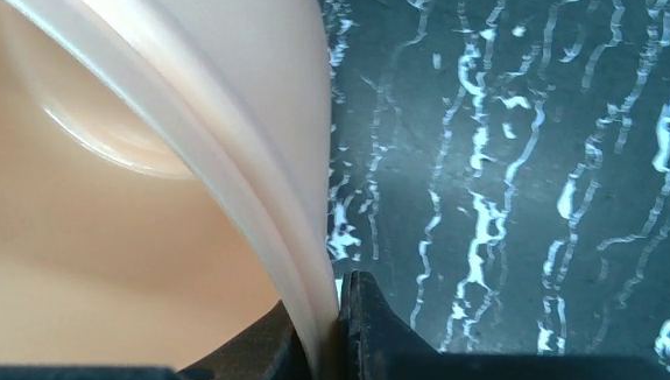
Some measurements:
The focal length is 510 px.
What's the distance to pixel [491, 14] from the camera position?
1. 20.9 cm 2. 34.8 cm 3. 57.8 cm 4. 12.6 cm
2.
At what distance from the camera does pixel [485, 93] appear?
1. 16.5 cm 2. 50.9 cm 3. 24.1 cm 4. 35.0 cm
4.
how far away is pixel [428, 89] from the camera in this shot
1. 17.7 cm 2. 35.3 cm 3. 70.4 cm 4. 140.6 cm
2.
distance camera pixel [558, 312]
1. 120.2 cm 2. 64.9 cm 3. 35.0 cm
3.
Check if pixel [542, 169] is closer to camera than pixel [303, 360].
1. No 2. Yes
1.
